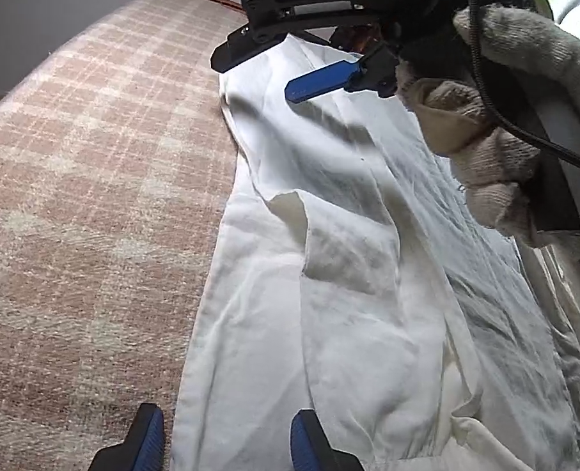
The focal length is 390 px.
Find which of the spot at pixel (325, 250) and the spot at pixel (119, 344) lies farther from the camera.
spot at pixel (325, 250)

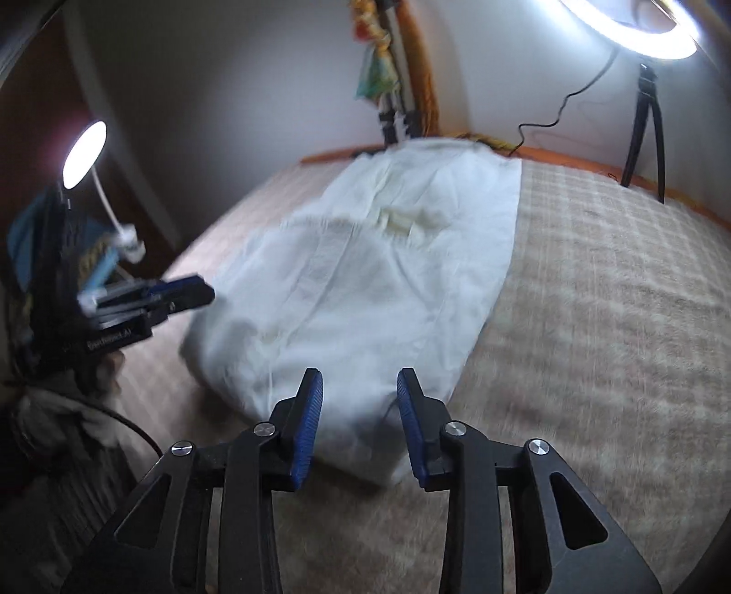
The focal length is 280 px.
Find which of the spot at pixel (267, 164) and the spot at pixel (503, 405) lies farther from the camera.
spot at pixel (267, 164)

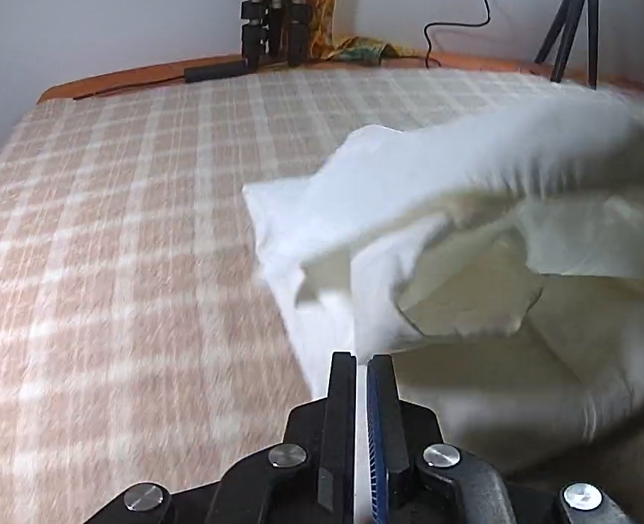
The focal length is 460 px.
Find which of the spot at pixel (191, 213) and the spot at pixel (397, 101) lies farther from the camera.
spot at pixel (397, 101)

